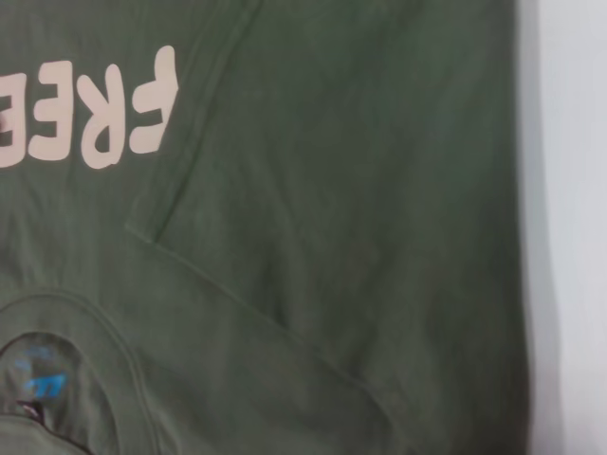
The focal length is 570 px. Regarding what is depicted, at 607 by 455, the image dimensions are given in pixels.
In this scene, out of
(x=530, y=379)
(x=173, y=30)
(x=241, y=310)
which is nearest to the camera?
(x=530, y=379)

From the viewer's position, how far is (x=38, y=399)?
30.5 centimetres

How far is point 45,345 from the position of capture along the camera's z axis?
1.005 ft

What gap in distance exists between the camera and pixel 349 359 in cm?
21.7

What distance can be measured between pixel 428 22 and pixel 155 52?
0.138 m

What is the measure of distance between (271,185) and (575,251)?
118 millimetres

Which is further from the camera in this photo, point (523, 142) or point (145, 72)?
point (145, 72)

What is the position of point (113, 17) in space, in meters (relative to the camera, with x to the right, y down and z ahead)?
(-0.101, -0.110, 0.298)

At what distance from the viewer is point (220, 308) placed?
0.250 metres

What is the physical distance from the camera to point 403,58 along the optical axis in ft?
0.703

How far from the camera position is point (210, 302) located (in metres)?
0.254

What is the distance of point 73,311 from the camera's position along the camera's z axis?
0.978 feet

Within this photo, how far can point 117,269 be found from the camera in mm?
285

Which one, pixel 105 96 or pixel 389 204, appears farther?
pixel 105 96

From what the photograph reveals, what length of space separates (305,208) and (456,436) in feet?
0.330

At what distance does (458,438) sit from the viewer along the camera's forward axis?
195 millimetres

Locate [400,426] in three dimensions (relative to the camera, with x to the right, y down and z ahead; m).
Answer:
(0.033, 0.070, 0.205)

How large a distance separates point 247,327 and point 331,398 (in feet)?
0.155

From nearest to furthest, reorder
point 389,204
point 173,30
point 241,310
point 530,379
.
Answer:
point 530,379, point 389,204, point 241,310, point 173,30

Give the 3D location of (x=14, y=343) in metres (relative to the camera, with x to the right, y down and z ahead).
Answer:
(-0.162, 0.063, 0.319)

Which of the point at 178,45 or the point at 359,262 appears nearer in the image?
the point at 359,262

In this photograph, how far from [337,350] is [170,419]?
0.092m

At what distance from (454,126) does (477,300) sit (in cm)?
6.1
